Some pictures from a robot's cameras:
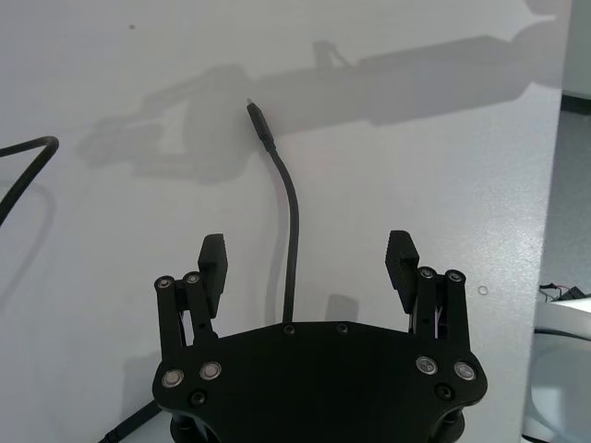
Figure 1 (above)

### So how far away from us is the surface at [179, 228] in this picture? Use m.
~0.222 m.

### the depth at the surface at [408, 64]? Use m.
~0.262 m.

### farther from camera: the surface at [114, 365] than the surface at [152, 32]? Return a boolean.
False

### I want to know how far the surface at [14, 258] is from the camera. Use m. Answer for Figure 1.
~0.223 m.

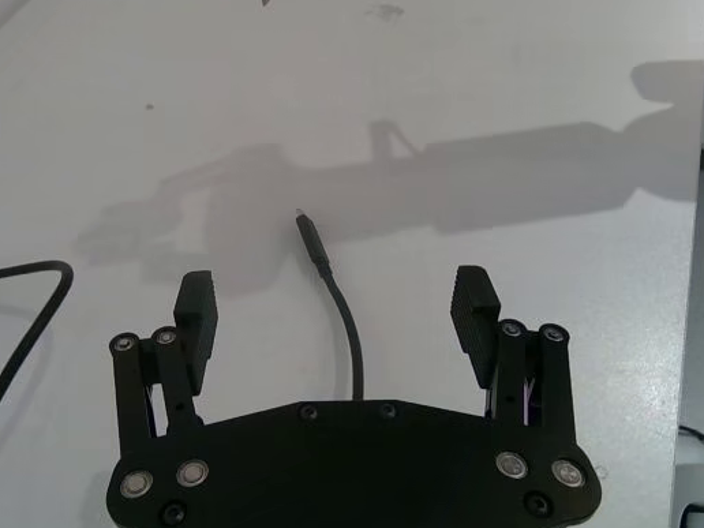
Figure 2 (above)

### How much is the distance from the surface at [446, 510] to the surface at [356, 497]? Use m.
~0.015 m.

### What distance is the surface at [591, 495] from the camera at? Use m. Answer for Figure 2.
~0.097 m.

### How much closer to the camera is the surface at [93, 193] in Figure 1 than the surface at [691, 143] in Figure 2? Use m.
0.068 m.

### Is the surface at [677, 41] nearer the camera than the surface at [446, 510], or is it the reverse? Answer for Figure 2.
The surface at [446, 510].

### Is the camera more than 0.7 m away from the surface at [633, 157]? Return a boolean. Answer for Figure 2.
False

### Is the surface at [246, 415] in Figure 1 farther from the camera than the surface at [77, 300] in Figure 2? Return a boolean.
False

